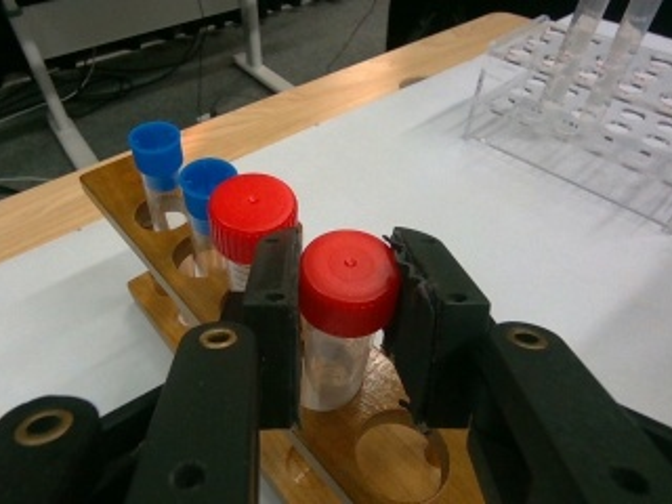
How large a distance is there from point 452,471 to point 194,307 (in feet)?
0.282

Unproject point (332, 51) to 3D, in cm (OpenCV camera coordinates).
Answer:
(-1.8, -87.0, 198.0)

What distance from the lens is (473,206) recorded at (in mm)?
311

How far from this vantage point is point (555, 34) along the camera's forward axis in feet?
1.122

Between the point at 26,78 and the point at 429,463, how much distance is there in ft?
7.125

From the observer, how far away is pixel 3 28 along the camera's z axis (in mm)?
1583

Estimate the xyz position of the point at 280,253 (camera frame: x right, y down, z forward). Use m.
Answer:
(-0.010, 0.000, 0.083)

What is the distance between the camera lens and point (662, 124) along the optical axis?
0.271m

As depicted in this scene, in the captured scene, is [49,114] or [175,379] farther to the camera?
[49,114]

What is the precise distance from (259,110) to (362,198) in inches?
7.11

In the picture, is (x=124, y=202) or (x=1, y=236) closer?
(x=124, y=202)

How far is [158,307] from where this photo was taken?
225mm

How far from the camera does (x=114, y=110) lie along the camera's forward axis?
5.243 feet

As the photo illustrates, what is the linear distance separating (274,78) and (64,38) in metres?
0.704

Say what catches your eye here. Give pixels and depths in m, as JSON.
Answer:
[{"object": "red-capped tube", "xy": [250, 217], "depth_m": 0.090}]

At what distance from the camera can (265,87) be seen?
1727 mm

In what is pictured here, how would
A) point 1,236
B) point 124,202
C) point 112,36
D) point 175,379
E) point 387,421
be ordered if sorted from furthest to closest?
point 112,36, point 1,236, point 124,202, point 387,421, point 175,379

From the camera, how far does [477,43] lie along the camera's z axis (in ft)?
1.811
